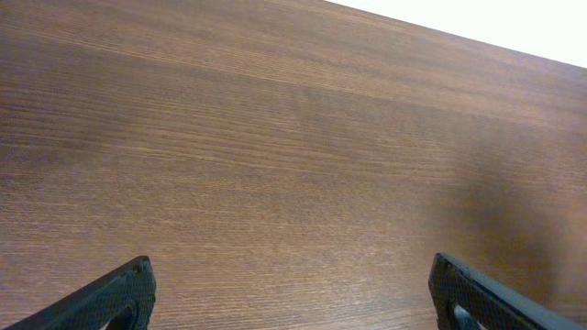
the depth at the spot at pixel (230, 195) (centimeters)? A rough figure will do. ~27 centimeters
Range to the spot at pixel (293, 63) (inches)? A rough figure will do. ~14 inches
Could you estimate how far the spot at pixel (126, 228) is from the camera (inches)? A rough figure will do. ~9 inches
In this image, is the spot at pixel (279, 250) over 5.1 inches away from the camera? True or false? true
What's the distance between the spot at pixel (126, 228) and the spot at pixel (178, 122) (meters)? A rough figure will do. ~0.10 meters
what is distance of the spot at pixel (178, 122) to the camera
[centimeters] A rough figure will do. ~28 centimeters
